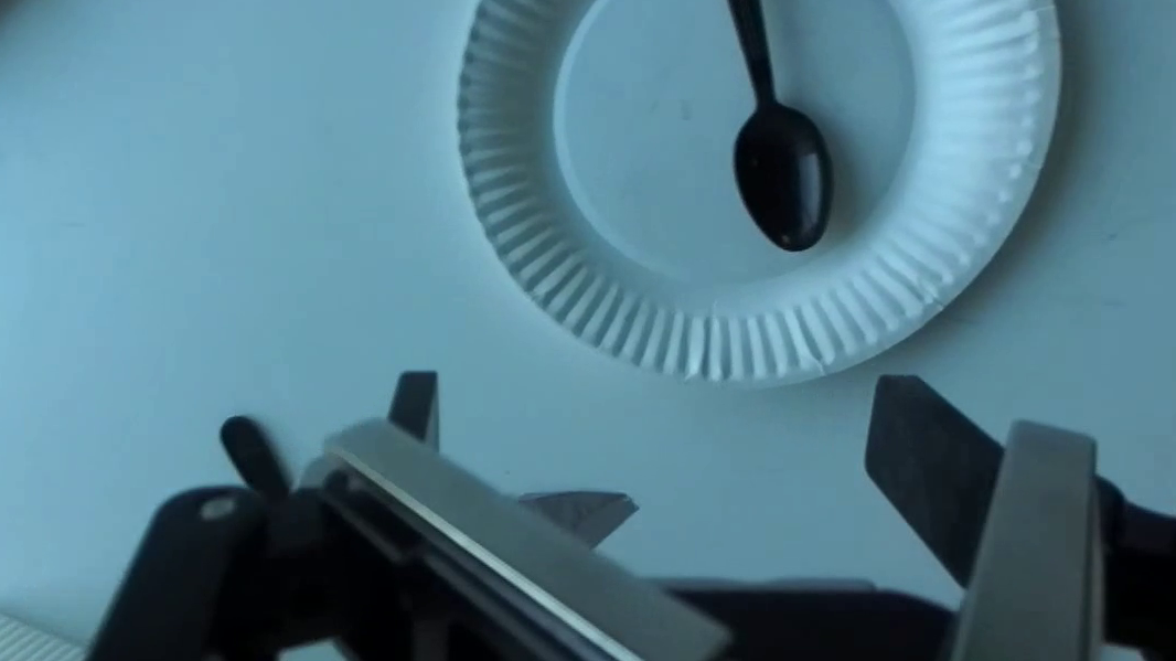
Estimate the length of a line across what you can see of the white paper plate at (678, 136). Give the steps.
Real span ≈ 22.1 cm
Edges: (460, 136), (1049, 136)
Span in the image = 1049 - 460 = 589 px
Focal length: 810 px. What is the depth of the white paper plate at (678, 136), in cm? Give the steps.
Distance = focal length × real span / span in the image = 810 × 22.1 / 589 = 30.4 cm
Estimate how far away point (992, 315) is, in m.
0.326
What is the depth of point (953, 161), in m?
0.310
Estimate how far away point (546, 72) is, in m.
0.335
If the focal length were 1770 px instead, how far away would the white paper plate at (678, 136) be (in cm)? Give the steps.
Distance = focal length × real span / span in the image = 1770 × 22.1 / 589 = 66.4 cm
